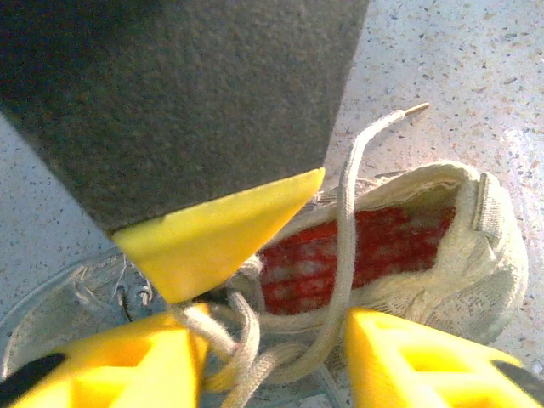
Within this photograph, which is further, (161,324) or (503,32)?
(503,32)

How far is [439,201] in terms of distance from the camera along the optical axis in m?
0.109

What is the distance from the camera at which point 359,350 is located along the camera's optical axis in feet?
0.267

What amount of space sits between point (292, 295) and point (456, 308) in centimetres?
6.0

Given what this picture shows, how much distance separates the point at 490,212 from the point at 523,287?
43mm

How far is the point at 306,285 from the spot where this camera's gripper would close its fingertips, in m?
0.045

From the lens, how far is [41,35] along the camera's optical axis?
0.027 m

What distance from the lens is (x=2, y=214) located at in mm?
239

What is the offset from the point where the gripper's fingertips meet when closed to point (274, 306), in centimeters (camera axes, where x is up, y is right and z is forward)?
(-0.8, 0.0, 4.4)

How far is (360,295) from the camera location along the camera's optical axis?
105mm

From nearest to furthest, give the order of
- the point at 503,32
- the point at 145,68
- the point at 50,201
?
the point at 145,68 → the point at 503,32 → the point at 50,201

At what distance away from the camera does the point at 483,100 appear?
0.170 m

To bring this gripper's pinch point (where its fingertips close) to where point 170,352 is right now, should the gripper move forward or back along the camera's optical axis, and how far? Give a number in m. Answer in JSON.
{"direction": "back", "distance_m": 0.027}

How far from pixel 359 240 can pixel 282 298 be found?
0.040 m

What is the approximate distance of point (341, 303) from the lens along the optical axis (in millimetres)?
93

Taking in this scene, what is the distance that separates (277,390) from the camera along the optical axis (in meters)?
0.116

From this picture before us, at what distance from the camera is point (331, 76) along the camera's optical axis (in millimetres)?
50

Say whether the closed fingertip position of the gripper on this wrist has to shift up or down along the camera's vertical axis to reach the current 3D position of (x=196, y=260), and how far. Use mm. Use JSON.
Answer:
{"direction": "up", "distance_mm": 25}

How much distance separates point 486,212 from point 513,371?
37 mm

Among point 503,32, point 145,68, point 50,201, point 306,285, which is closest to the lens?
point 145,68

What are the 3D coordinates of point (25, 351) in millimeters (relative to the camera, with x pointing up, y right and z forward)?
(-68, -114, 151)

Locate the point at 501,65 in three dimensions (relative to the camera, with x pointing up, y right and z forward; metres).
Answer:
(0.072, 0.120, 0.171)

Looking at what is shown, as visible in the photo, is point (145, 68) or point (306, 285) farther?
point (306, 285)

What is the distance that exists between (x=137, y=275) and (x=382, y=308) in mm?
103

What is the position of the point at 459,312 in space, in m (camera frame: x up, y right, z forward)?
(-0.034, 0.059, 0.103)

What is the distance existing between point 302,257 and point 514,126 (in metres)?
0.127

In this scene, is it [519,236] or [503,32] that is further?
[503,32]
